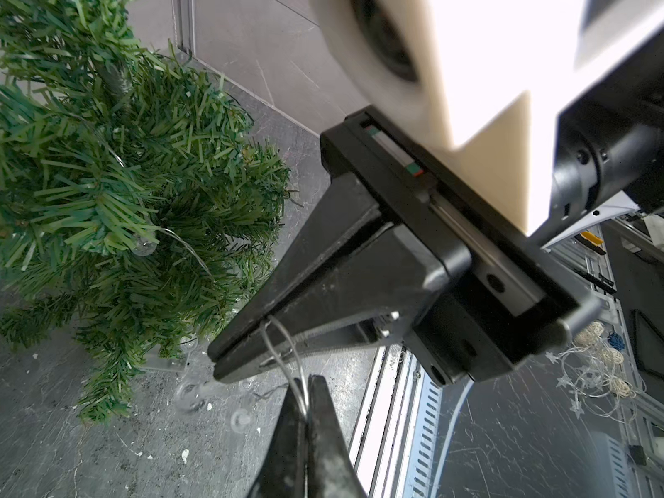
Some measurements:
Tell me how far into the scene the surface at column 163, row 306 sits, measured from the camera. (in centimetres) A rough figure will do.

Approx. 19 centimetres

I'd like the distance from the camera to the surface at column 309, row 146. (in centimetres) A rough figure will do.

Approx. 66 centimetres

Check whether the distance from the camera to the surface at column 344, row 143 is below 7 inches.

Yes

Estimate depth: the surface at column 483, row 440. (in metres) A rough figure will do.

Approx. 0.49 metres

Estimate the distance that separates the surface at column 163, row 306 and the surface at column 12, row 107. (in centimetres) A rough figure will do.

Approx. 13 centimetres

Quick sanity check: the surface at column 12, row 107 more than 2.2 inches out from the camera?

Yes

